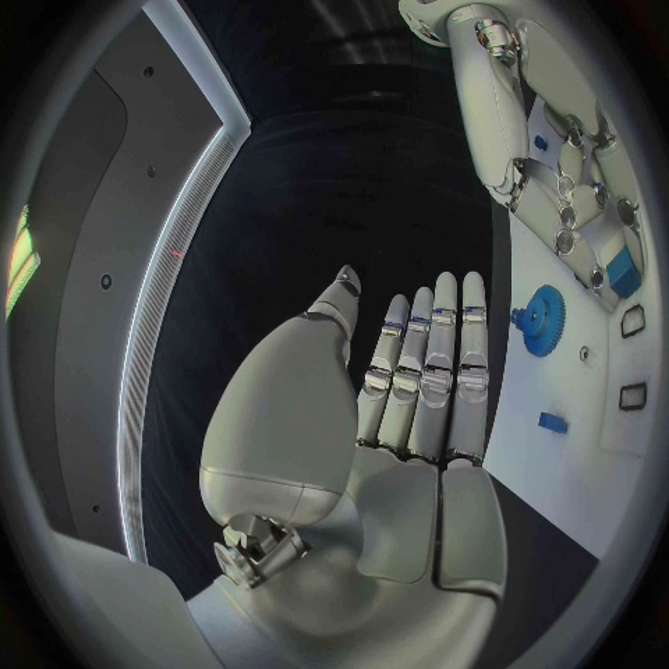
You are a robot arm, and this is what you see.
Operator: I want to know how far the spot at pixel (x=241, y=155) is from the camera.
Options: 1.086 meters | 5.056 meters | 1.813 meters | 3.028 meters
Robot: 1.086 meters
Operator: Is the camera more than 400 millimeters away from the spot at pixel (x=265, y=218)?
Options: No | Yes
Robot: Yes
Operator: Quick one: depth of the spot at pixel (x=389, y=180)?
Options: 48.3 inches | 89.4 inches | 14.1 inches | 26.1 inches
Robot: 26.1 inches
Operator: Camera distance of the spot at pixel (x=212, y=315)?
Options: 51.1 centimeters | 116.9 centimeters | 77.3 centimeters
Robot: 77.3 centimeters
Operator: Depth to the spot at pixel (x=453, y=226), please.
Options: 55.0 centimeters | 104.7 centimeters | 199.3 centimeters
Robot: 55.0 centimeters
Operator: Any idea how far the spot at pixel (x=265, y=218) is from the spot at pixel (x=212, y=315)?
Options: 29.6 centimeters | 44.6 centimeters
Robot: 44.6 centimeters
